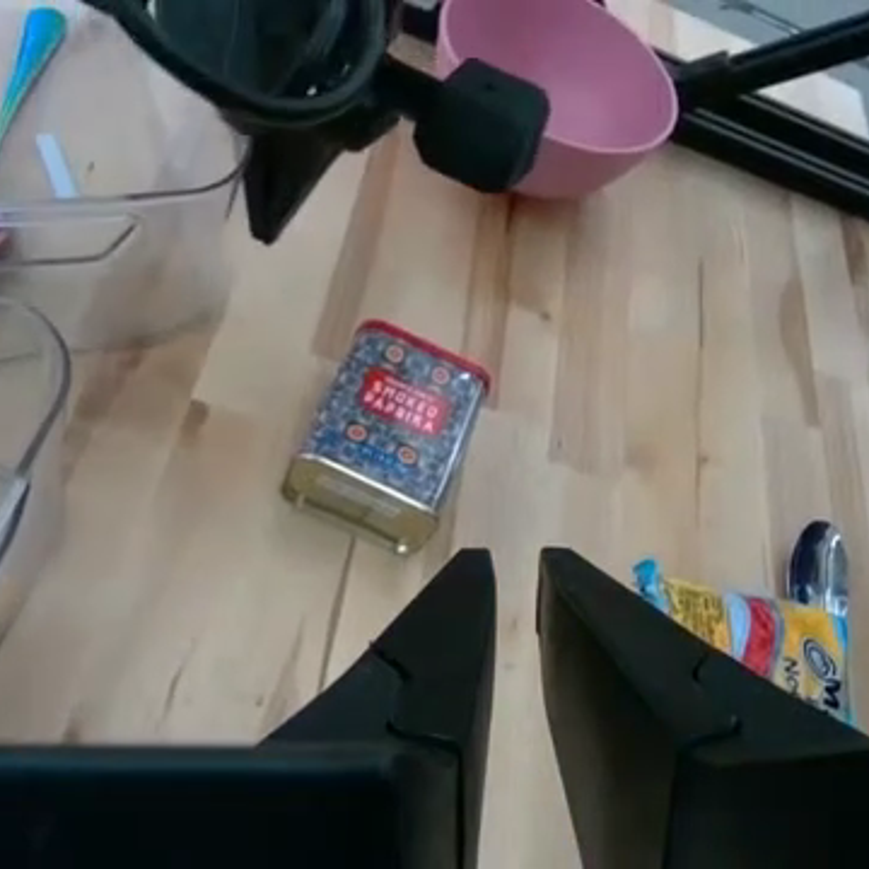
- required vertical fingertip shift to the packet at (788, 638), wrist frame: Down by 15 centimetres
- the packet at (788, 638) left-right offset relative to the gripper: Right by 14 centimetres
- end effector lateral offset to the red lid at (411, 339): Left by 3 centimetres
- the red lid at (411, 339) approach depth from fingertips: 25 centimetres
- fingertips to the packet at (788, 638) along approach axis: 20 centimetres
